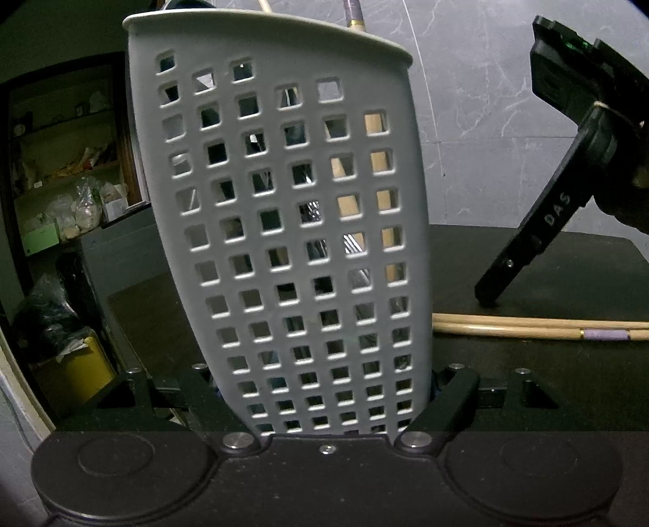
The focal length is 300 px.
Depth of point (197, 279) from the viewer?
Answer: approximately 7.9 cm
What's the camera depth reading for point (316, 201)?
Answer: approximately 7.7 cm
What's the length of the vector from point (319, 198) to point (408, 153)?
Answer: approximately 2.8 cm
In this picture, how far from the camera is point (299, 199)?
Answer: approximately 7.6 cm
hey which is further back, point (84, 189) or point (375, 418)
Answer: point (84, 189)
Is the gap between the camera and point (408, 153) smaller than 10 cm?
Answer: yes
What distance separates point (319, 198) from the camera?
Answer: approximately 7.6 cm
